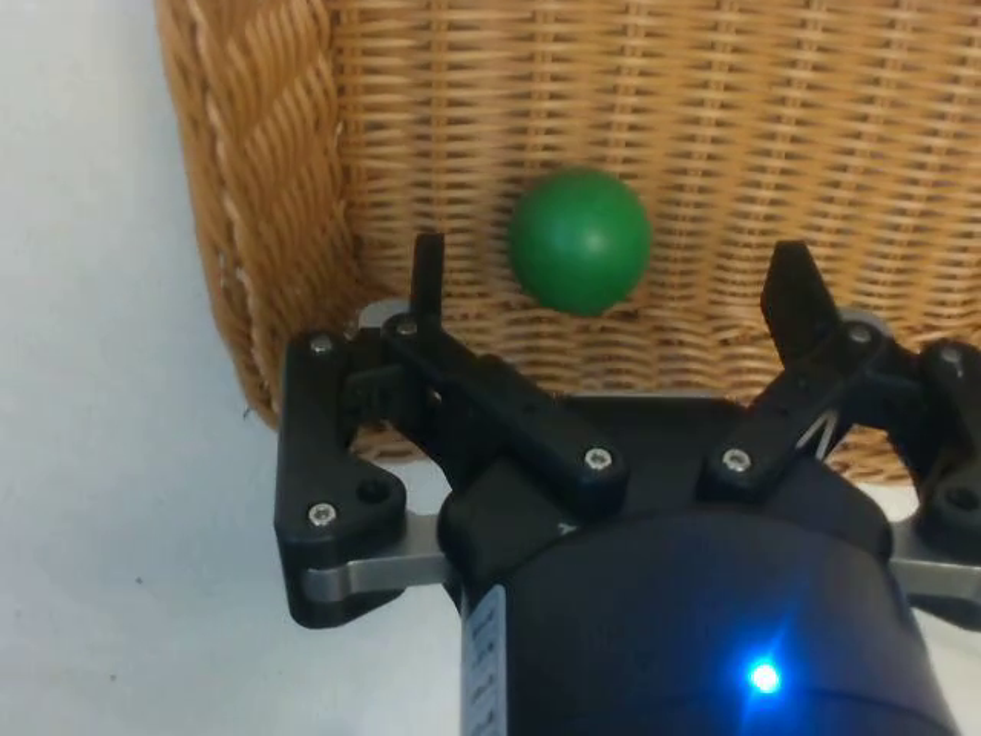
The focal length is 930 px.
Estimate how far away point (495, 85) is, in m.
0.28
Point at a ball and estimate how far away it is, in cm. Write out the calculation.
Pixel: (580, 241)
Edges: (570, 313), (587, 168)
Span in the image = √((587 − 570)² + (313 − 168)²) = 146 px
Real span ≈ 4.4 cm
Depth = focal length × real span ÷ span in the image = 930 × 4.4 ÷ 146 = 28.0 cm
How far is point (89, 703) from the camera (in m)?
0.51
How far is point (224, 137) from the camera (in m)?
0.23
